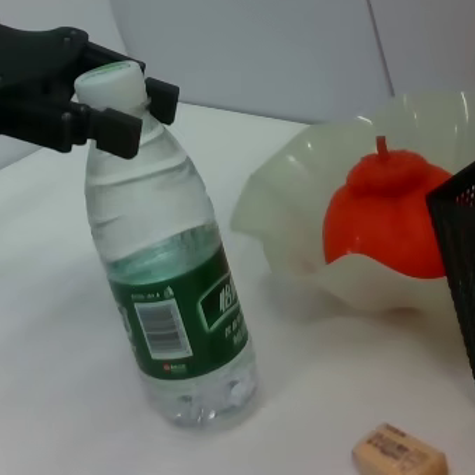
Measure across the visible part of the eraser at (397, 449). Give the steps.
Actual size ≈ 3.3 cm
Opposite edges: (353, 449), (437, 449)
Apparent size = 437 - 353 = 84 px
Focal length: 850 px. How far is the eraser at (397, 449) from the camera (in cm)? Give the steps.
Depth = focal length × actual size / apparent size = 850 × 3.3 / 84 = 33.4 cm
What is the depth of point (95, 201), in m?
0.405
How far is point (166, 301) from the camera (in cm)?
40.1
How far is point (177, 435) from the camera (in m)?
0.428
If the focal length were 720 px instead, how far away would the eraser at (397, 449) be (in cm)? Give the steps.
Depth = focal length × actual size / apparent size = 720 × 3.3 / 84 = 28.3 cm
